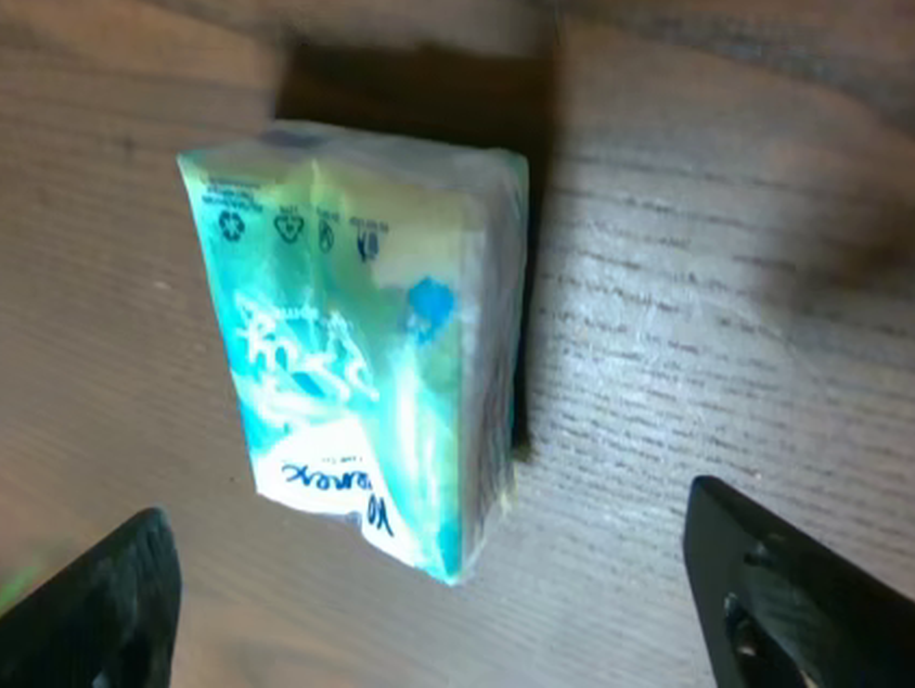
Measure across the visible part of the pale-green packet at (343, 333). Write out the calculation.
True span ≈ 6.7 cm
Edge pixels: (333, 512), (356, 131)
Span in pixels = √((356 - 333)² + (512 - 131)²) = 382 px
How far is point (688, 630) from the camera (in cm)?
14.6
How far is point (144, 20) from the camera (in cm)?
13.1
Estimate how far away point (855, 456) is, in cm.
11.1
